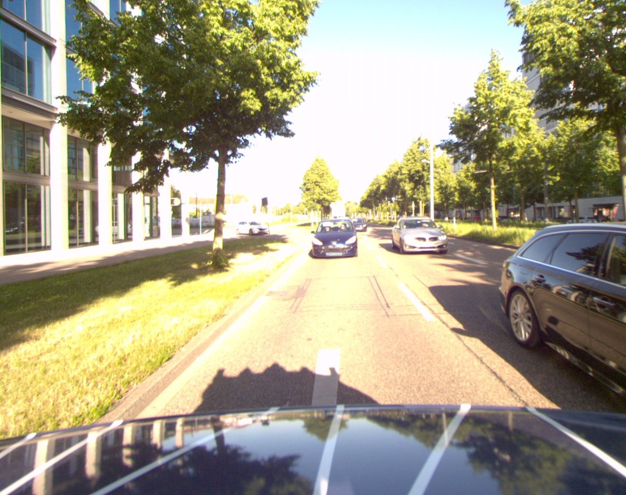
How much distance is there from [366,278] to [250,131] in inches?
256

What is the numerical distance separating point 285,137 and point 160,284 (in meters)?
6.98

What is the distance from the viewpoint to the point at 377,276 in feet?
33.1

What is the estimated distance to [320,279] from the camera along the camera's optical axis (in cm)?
1015

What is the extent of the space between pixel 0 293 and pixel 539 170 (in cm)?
4208

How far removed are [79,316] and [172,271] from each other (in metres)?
5.31

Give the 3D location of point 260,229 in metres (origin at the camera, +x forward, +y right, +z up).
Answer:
(36.00, -4.90, 1.77)

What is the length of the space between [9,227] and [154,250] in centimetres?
681

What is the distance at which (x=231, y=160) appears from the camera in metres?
11.9

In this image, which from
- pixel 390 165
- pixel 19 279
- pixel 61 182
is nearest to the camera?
pixel 19 279

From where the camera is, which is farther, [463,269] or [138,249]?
[138,249]

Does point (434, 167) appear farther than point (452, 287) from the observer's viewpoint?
Yes

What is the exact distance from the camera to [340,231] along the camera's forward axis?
51.8 feet

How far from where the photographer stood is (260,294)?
26.4ft

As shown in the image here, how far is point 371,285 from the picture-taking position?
29.2 ft

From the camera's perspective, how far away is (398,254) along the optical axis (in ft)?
49.3

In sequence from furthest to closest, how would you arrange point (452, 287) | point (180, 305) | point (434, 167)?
point (434, 167) > point (452, 287) > point (180, 305)

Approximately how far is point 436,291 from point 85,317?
6581 millimetres

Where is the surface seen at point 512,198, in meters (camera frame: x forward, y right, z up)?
(68.89, 39.05, 9.55)

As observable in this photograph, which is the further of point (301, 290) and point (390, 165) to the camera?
point (390, 165)

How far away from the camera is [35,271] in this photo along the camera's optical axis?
13134 mm

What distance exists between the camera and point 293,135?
45.2 ft

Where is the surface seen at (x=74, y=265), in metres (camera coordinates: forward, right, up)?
(14.73, -8.86, -0.62)
